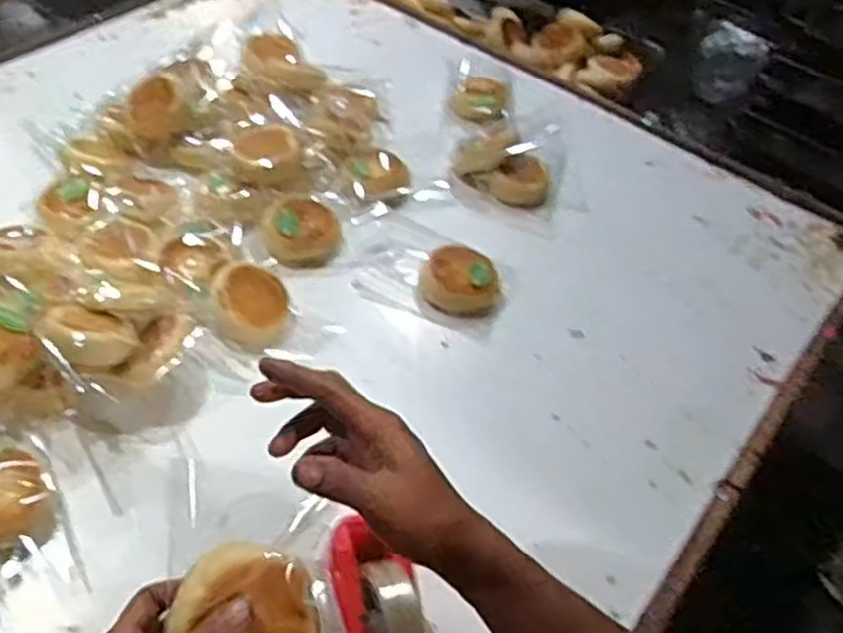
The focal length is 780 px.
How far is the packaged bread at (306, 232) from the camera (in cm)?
99.0
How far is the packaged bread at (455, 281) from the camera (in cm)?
95.2
